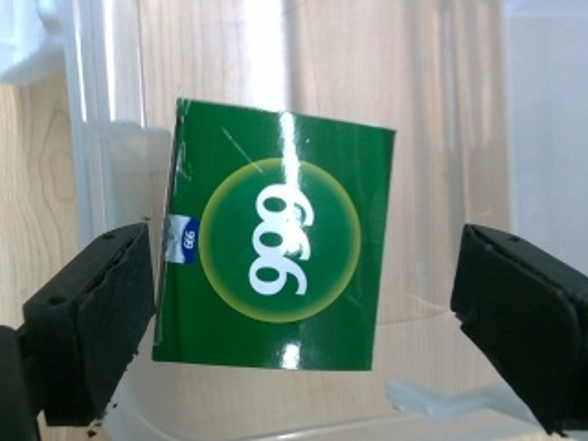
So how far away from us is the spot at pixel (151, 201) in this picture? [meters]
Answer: Looks like 0.197 meters.
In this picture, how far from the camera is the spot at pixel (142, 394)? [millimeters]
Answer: Roughly 198 millimeters from the viewpoint.
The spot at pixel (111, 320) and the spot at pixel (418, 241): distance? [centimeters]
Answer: I'd say 18.9 centimeters.
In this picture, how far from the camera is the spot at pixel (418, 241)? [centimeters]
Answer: Its depth is about 23.1 centimeters.
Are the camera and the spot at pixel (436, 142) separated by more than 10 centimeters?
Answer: Yes
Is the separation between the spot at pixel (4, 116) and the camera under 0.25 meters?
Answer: Yes
